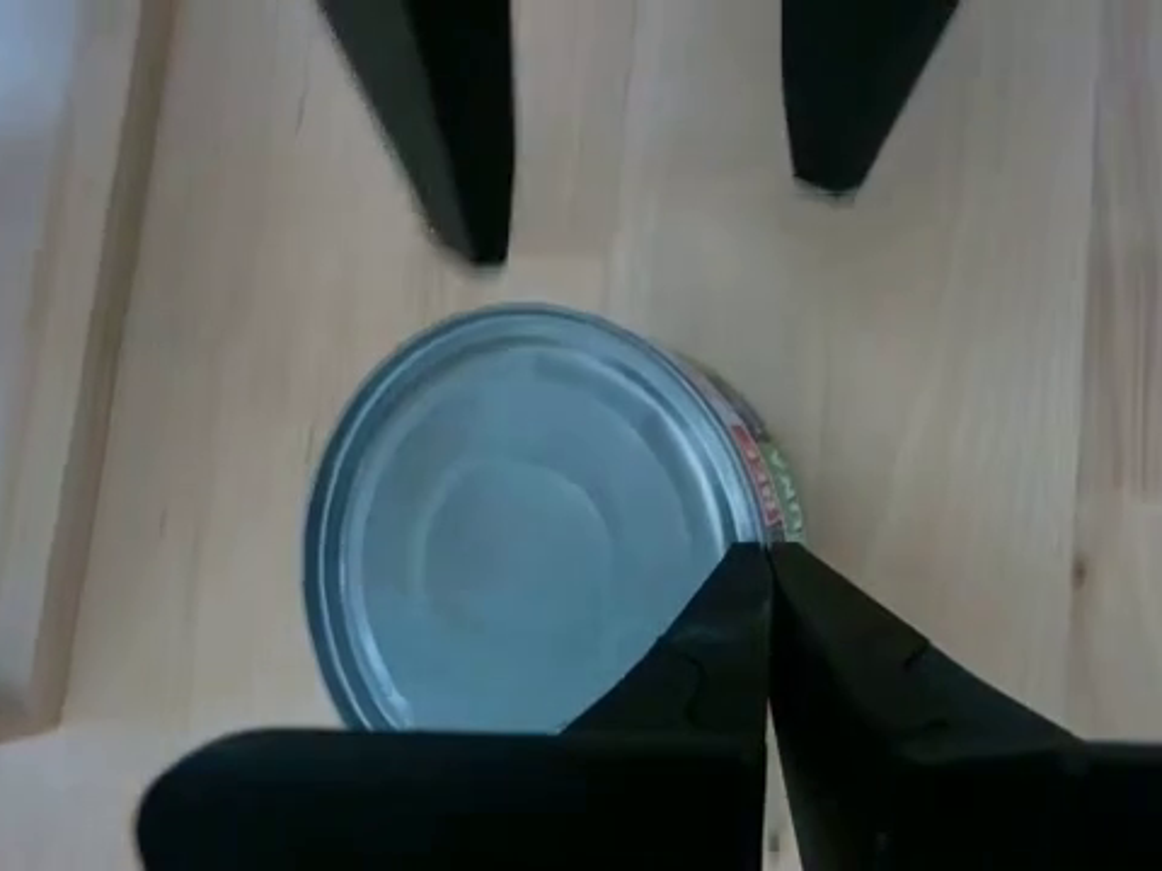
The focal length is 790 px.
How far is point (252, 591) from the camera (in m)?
0.175
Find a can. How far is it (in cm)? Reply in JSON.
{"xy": [553, 468], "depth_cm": 12.3}
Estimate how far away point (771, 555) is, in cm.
10.1
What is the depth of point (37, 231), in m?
0.200
